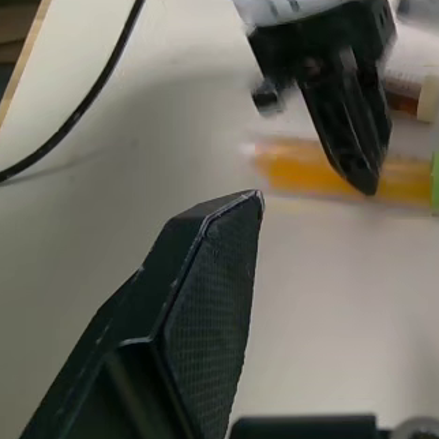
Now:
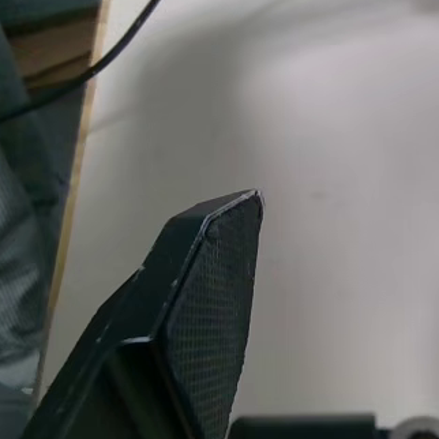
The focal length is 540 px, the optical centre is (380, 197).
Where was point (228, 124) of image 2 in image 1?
[154, 140]
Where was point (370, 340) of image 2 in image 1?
[254, 366]
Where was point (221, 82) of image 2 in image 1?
[155, 98]
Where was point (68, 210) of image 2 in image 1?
out of view
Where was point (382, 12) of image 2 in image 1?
hidden
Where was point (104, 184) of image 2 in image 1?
[14, 182]
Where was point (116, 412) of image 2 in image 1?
on the gripper
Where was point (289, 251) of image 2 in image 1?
hidden
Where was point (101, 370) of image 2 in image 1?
on the gripper
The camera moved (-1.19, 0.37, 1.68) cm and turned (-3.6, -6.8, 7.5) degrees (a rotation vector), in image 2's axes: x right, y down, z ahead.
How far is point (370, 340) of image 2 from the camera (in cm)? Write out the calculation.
Match in image 1: (254, 366)
Lens distortion: small
Corrected for the turn = (254, 366) rotated by (3.6, 6.8, -7.5) degrees = (341, 337)
Shift in x = 341 - 370 = -29 px
Pixels from centre = 341 - 380 = -39 px
Depth = (focal length · move right - pixels from centre · move ahead) / shift = (540 · (-1.19) - (-39) · 1.68) / (-29) = (-642.6 - (-65.52)) / (-29) = -577.08 / (-29) = 19.9 cm
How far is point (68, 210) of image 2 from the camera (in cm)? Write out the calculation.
Match in image 1: out of view, so can't triangulate
Depth ≈ 27.2 cm
